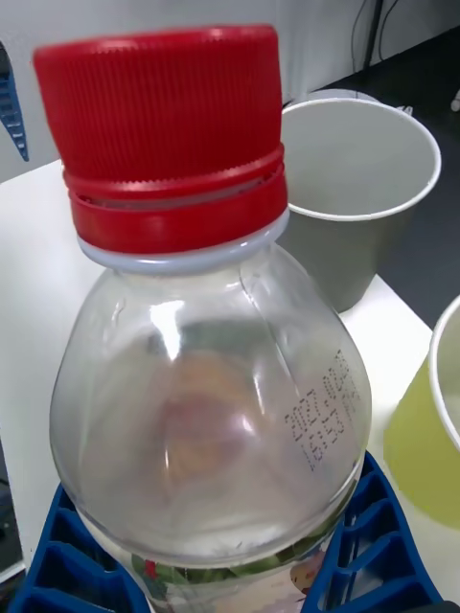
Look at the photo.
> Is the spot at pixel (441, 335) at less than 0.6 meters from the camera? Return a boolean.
true
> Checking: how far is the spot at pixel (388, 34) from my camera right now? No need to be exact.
The estimated depth of the spot at pixel (388, 34) from the camera is 2.1 meters.
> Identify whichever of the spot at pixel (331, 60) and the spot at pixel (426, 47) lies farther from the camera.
When the spot at pixel (331, 60) and the spot at pixel (426, 47) are compared by camera distance, the farther is the spot at pixel (426, 47).
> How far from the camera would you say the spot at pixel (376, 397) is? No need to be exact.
The camera is separated from the spot at pixel (376, 397) by 0.5 meters.
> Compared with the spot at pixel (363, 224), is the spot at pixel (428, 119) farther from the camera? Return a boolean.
true
